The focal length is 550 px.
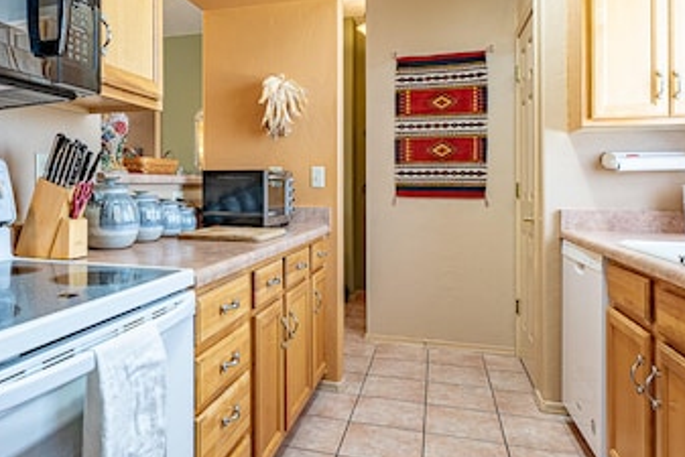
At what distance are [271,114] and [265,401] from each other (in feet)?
5.01

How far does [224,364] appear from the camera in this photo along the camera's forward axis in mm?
1505

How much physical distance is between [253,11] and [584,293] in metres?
2.14

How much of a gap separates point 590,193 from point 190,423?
7.48 feet

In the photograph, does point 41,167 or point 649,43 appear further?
point 649,43

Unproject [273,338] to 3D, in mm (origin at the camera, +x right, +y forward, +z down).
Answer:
(-258, 1973, 386)

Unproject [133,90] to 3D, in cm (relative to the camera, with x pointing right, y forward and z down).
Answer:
(-64, 158, -42)

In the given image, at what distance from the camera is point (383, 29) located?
3.87m

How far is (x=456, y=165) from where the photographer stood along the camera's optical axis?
12.6 ft

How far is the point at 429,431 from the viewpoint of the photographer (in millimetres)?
2582

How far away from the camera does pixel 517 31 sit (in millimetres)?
3625

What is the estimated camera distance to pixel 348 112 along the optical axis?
209 inches

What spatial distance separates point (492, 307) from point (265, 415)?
7.53 feet

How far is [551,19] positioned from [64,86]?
7.95ft

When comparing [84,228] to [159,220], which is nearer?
[84,228]

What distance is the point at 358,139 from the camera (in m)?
5.42

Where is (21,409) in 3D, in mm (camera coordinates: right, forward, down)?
(-444, 714, 250)

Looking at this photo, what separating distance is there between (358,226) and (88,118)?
3920 mm

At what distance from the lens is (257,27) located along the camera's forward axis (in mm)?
2983

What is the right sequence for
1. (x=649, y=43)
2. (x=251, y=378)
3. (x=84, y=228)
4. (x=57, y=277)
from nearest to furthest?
(x=57, y=277) < (x=84, y=228) < (x=251, y=378) < (x=649, y=43)

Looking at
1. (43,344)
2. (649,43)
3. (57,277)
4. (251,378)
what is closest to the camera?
(43,344)

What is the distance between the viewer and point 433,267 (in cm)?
391

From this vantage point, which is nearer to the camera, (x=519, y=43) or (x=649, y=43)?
(x=649, y=43)
